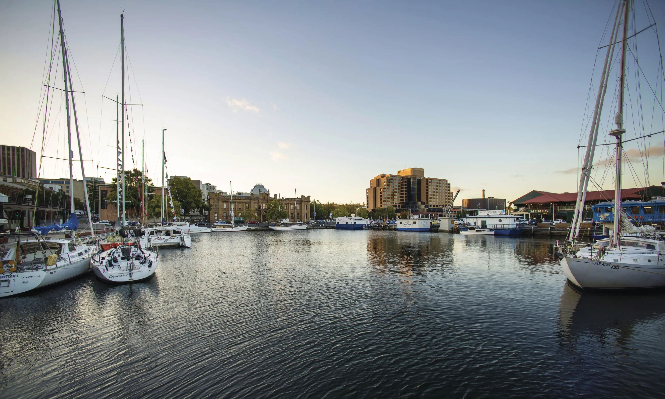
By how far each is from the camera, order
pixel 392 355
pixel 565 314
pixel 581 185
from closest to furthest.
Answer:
pixel 392 355
pixel 565 314
pixel 581 185

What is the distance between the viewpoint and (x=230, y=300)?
17906mm

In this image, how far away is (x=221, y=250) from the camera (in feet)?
146

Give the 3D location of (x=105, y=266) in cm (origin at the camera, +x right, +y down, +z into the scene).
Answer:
(-1665, 490, 2083)

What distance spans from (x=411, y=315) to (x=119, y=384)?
12665 mm

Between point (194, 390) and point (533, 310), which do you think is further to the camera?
point (533, 310)

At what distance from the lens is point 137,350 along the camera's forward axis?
1130 cm

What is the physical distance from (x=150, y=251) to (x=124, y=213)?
4482 mm

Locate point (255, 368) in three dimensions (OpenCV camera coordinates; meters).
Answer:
(-2.73, 6.00, 10.10)

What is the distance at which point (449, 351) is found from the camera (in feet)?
37.2

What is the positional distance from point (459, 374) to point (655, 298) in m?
17.4

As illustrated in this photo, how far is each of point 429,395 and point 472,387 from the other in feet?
4.96

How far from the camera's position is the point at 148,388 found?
8.91 m

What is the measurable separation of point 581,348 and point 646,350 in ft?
8.00

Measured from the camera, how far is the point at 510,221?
247ft

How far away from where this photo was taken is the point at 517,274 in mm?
25406

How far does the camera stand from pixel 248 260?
33875 mm

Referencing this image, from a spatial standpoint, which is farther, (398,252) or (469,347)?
(398,252)

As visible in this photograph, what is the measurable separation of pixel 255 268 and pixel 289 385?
67.8 feet

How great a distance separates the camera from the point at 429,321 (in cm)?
1437

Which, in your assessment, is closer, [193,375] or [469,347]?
[193,375]

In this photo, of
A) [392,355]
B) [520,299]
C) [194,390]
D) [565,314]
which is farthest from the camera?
[520,299]

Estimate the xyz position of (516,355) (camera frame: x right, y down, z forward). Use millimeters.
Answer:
(7119, 6039, 10992)
